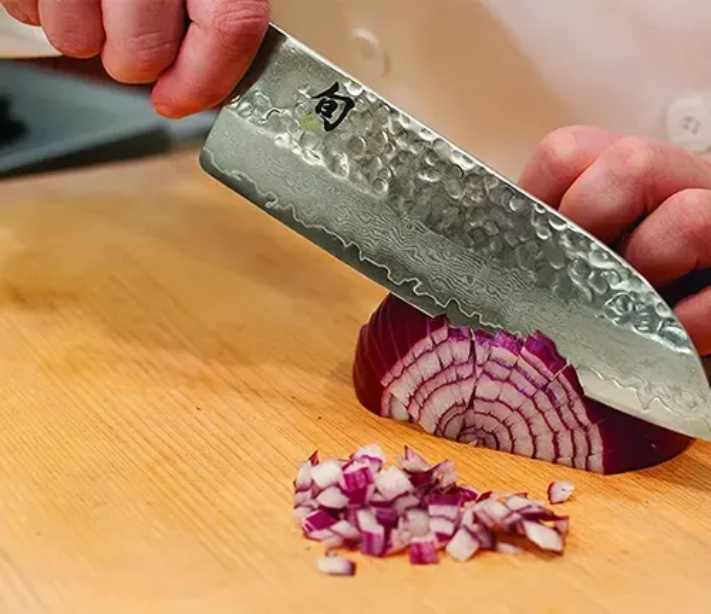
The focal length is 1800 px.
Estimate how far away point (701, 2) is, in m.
0.607
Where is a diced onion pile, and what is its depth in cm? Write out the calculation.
Location: (414, 512)
Opposite edges: (295, 501), (568, 526)
Size in pixels = sqrt((568 - 295)^2 + (526 - 501)^2) = 274 px
True size ≈ 7.1 cm
Depth = focal length * true size / size in pixels = 1800 * 7.1 / 274 = 46.6 cm
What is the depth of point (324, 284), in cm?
62.5
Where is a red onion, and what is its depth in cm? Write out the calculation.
Location: (495, 392)
Opposite edges: (359, 344), (674, 455)
Size in pixels = sqrt((674 - 359)^2 + (455 - 344)^2) = 334 px
True size ≈ 9.4 cm
Depth = focal length * true size / size in pixels = 1800 * 9.4 / 334 = 50.7 cm
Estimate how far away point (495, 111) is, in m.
0.668
